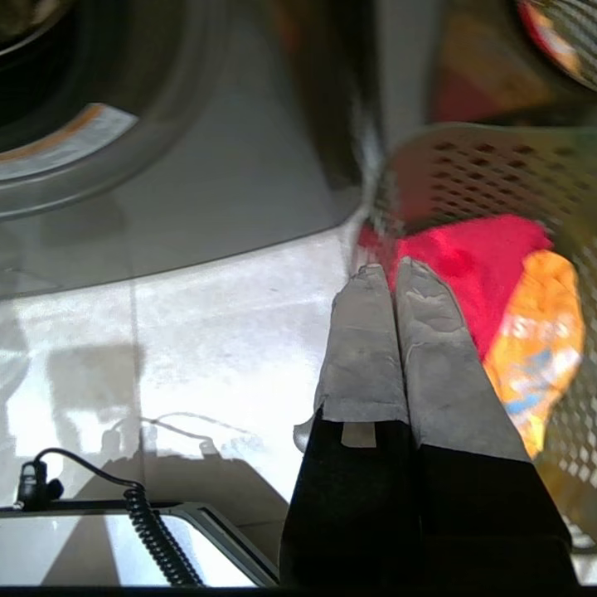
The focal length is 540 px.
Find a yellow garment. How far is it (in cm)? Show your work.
Pixel: (534, 353)
Opposite edges: (496, 335), (576, 368)
Span in the image = √((576 - 496)² + (368 - 335)²) = 87 px
True span ≈ 10.2 cm
Distance = focal length · true span / span in the image = 540 · 10.2 / 87 = 63.3 cm
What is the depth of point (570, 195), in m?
0.607
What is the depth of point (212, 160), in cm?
53.5
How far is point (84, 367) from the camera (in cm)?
81.6
